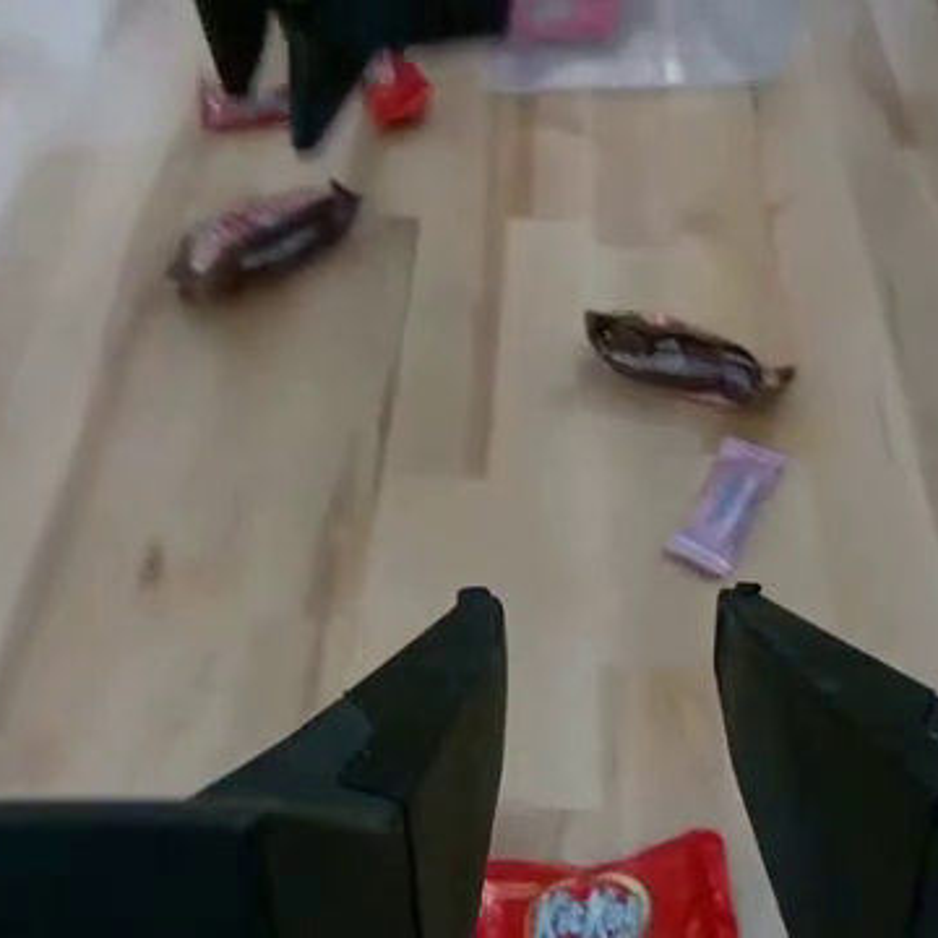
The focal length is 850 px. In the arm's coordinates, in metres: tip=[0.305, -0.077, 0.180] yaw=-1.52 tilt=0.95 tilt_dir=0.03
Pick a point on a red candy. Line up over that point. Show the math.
Red candy: at (652, 895)
Going straight down, the gripper lands at: (561, 868)
Offset right in the picture ≈ 0.026 m
Offset up in the picture ≈ -0.008 m
Picture right, in the arm's axes = (cos(yaw), sin(yaw)) = (cos(-1.52), sin(-1.52)) = (0.051, -0.999)
Picture up, in the arm's axes = (-sin(yaw), cos(yaw)) = (0.999, 0.051)
Move = offset right × picture right + offset up × picture up = 0.026 × (0.051, -0.999) + (-0.008) × (0.999, 0.051) = (-0.007, -0.026) m
New position = tip + move = (0.305, -0.077) + (-0.007, -0.026) = (0.298, -0.103) m
Distance to move = √((-0.007)² + (-0.026)²) = 0.027 m
Lined up to begin with (within 0.02 m)? 0.027 ≥ 0.02, so no
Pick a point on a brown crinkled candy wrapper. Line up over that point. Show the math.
Brown crinkled candy wrapper: at (660, 350)
Going straight down, the gripper lands at: (561, 868)
Offset right in the picture ≈ 0.044 m
Offset up in the picture ≈ 0.195 m
Picture right, in the arm's axes = (cos(yaw), sin(yaw)) = (cos(-1.52), sin(-1.52)) = (0.051, -0.999)
Picture up, in the arm's axes = (-sin(yaw), cos(yaw)) = (0.999, 0.051)
Move = offset right × picture right + offset up × picture up = 0.044 × (0.051, -0.999) + 0.195 × (0.999, 0.051) = (0.197, -0.034) m
New position = tip + move = (0.305, -0.077) + (0.197, -0.034) = (0.502, -0.111) m
Distance to move = √(0.197² + (-0.034)²) = 0.200 m
Lined up to begin with (within 0.02 m)? 0.200 ≥ 0.02, so no
